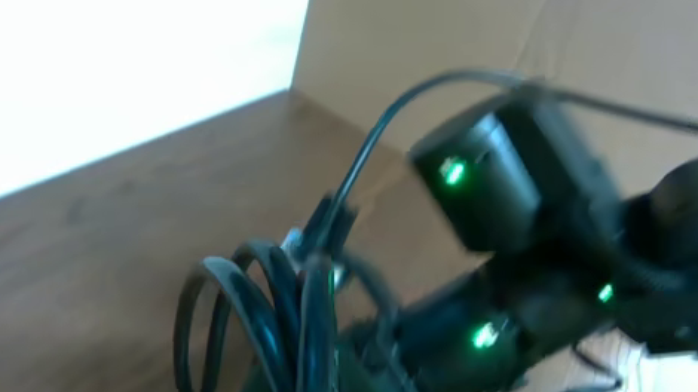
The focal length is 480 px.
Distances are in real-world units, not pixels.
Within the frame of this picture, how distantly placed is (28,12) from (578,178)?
1.950 ft

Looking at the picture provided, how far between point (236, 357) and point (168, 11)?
0.496m

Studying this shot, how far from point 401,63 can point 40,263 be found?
0.670 meters

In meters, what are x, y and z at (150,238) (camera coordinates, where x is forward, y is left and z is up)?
(0.615, 0.261, -0.056)

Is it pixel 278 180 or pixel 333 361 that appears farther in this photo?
pixel 278 180

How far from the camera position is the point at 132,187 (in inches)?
26.82

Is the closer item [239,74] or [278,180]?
[278,180]

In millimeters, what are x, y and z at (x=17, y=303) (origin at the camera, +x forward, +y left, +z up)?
(491, 361, -117)

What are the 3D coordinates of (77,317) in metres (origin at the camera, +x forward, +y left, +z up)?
(0.500, 0.296, -0.132)

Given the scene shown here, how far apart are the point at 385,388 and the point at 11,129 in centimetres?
59.1

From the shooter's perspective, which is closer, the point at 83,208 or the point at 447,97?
the point at 83,208

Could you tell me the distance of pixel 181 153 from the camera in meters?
0.776

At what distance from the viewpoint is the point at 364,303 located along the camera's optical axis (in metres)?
0.630

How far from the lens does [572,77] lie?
0.762m

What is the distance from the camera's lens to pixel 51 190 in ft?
2.071

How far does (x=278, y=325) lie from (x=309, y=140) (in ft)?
2.750

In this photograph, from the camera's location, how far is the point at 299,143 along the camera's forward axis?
891 mm

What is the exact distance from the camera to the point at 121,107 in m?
0.698

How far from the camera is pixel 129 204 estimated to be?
25.69 inches

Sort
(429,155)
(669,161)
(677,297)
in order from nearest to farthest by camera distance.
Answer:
(677,297), (429,155), (669,161)

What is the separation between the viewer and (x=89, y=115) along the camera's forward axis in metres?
0.656

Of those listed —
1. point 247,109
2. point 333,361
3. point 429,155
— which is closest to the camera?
point 333,361

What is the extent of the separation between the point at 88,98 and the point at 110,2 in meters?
0.134
